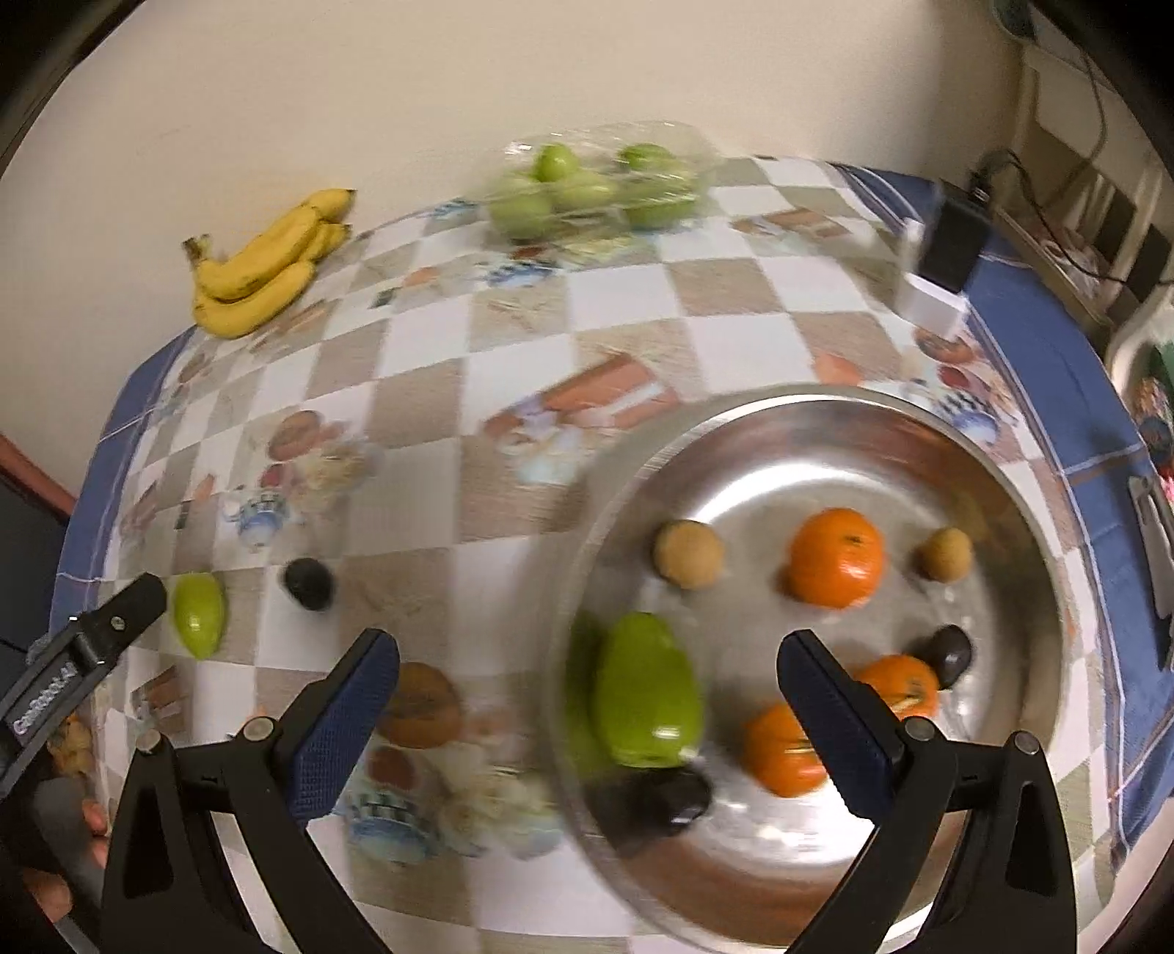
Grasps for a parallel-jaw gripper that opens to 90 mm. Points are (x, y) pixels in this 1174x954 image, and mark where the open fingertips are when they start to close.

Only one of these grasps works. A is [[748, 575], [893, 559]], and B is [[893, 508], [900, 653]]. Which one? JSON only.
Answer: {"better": "A", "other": "misses"}

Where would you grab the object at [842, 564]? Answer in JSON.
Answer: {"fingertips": [[781, 514], [868, 625]]}

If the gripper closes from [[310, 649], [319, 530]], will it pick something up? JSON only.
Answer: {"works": true}

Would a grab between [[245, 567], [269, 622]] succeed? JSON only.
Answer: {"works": false, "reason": "misses"}

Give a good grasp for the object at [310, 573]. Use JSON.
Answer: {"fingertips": [[303, 628], [332, 547]]}

